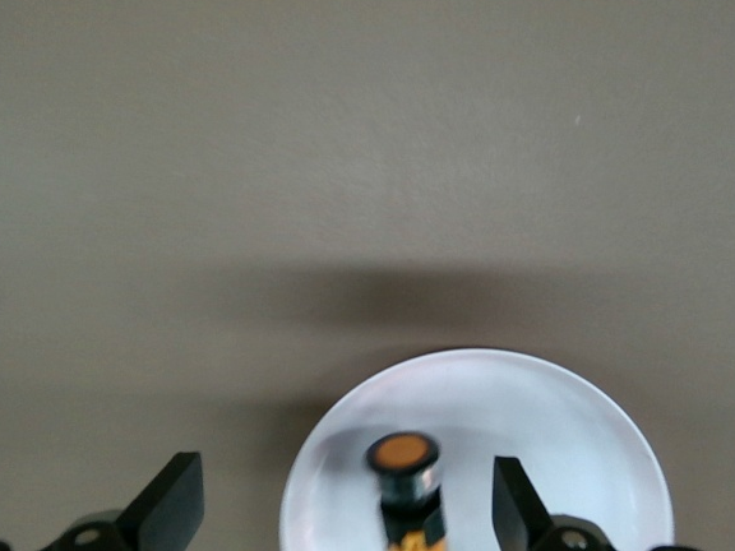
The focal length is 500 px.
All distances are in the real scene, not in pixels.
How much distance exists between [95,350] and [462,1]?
9.84 inches

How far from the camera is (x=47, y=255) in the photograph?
0.26 m

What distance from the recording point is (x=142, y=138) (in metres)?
0.25

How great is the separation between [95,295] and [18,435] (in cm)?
9.1

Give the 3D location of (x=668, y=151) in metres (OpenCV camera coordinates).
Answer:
(0.139, -0.058, 0.224)

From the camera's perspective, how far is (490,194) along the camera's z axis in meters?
0.23

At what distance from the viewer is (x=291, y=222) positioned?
0.24 metres

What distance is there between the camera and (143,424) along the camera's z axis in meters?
0.26

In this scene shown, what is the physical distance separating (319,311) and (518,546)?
0.15 m

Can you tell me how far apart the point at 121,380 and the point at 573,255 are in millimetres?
237

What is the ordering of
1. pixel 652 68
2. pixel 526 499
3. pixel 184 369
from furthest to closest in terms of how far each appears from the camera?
pixel 184 369
pixel 652 68
pixel 526 499

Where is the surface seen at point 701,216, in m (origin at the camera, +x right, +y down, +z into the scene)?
(0.156, -0.028, 0.225)

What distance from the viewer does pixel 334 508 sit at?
0.25m

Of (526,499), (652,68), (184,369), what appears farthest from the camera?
(184,369)

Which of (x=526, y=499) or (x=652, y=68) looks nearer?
(x=526, y=499)

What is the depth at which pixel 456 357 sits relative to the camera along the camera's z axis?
232mm

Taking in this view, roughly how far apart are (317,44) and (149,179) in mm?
105

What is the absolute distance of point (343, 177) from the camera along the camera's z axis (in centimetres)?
23.9

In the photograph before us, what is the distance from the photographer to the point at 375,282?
0.24m

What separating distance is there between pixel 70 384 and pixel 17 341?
0.04 m

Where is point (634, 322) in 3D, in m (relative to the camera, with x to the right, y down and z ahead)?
(0.129, 0.022, 0.231)

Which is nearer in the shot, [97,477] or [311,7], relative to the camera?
[311,7]

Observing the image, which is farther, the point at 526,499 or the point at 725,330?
the point at 725,330
